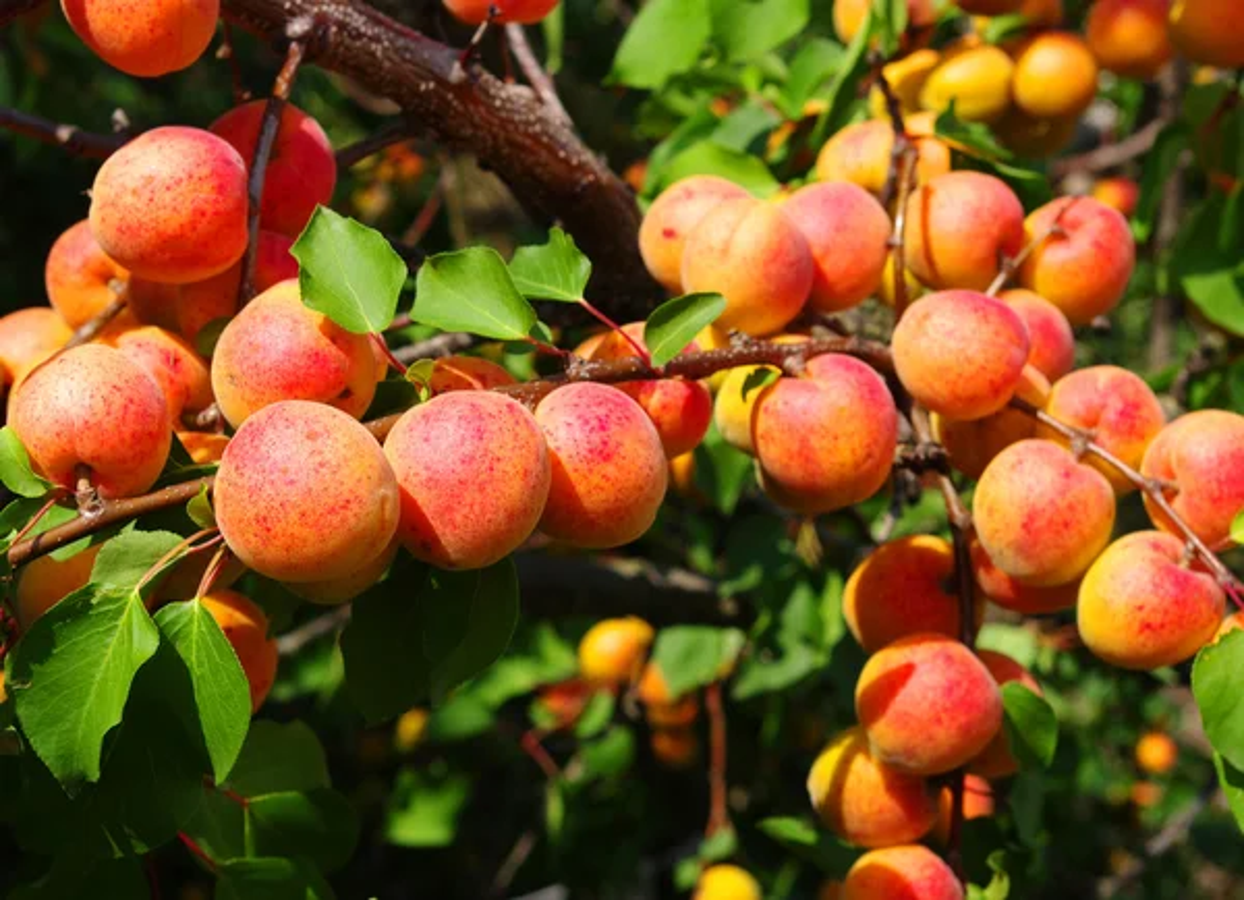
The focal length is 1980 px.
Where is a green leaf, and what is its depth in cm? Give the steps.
Position in the image: (79, 677)
Edges: (48, 768), (102, 552)
Size in pixels = sqrt((102 - 48)**2 + (768 - 552)**2) = 223 px
Actual size ~ 5.9 cm
Distance = focal length * actual size / size in pixels = 1980 * 5.9 / 223 = 52.4 cm
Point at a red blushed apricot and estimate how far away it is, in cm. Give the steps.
Position in the image: (305, 494)
Edges: (229, 446), (386, 544)
Size in pixels = sqrt((386 - 229)**2 + (544 - 446)**2) = 185 px
Actual size ~ 4.7 cm
Distance = focal length * actual size / size in pixels = 1980 * 4.7 / 185 = 50.3 cm
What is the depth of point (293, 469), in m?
0.50
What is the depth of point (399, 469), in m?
0.53
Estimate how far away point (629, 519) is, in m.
0.56
